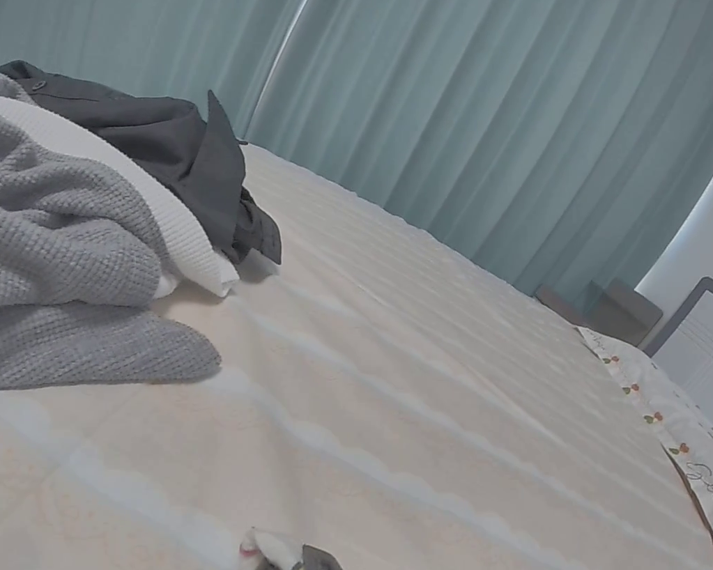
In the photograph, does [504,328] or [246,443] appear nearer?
[246,443]

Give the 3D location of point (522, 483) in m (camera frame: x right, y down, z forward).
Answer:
(0.123, 0.134, 0.223)

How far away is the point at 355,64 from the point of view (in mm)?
1190

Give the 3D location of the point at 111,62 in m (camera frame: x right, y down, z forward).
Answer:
(-0.902, -0.936, 1.148)

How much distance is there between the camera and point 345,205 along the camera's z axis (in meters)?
0.802

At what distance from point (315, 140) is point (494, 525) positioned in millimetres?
1301

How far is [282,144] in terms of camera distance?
128.5 cm

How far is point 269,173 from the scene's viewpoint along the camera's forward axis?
744 mm

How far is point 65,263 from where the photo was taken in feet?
0.390

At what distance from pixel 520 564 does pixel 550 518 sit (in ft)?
0.221

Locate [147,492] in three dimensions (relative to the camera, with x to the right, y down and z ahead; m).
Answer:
(-0.073, 0.072, 0.100)

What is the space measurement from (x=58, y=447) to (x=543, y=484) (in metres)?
0.307

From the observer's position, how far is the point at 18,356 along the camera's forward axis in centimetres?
10.7

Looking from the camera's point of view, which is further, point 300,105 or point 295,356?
point 300,105

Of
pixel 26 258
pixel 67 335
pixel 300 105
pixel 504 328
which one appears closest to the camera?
pixel 26 258

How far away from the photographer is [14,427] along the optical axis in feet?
0.298

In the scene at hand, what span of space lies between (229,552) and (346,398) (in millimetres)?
121

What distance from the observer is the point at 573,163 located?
1.265 m

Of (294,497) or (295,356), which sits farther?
(295,356)

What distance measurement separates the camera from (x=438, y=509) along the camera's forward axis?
0.164 meters

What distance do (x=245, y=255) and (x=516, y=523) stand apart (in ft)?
0.897

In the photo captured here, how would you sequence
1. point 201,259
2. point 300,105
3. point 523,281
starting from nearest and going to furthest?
1. point 201,259
2. point 300,105
3. point 523,281

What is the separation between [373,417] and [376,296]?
0.193 m
